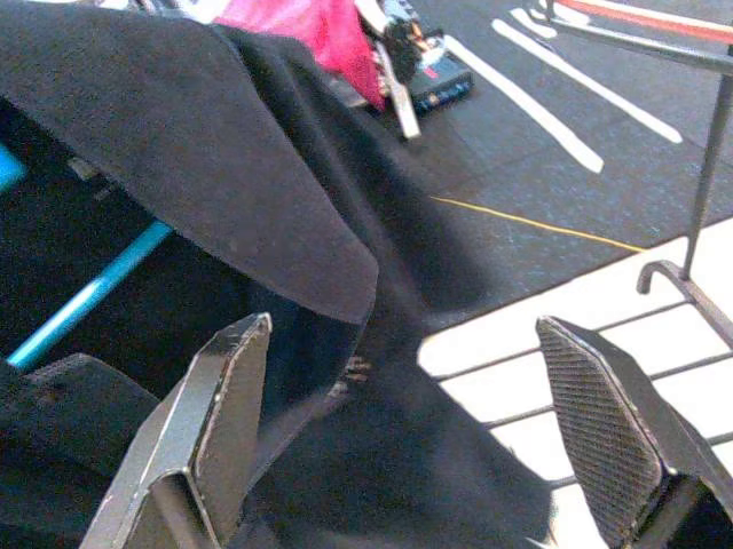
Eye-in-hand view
Pixel column 343, row 50 vs pixel column 128, row 472: how much deeper into the scene is the first (millimetres)? Answer in a sentence. -> Pixel column 343, row 50 is farther from the camera than pixel column 128, row 472 by 1001 millimetres.
Measure how far pixel column 128, row 472 and pixel column 249, row 364 are from each other. In millimetres, please. Answer in a sentence. -> distance from pixel column 128, row 472 to pixel column 249, row 364 is roughly 30 millimetres
Please report the distance between the lens and pixel column 249, row 364. In millimetres, please. Answer in a sentence. -> The photo places pixel column 249, row 364 at a depth of 92 millimetres.
Tell me the distance from the viewpoint to pixel column 640, row 427. In millimetres, please. Answer in a sentence. -> The camera sees pixel column 640, row 427 at a depth of 72 millimetres.
Assess if pixel column 631, row 247 is at a larger distance from the camera than pixel column 684, row 279. (yes/no) -> Yes.
How far into the scene is pixel column 694, row 479, counting from the camera (millimetres)? Answer in a sentence. -> Pixel column 694, row 479 lies at roughly 65 millimetres from the camera.
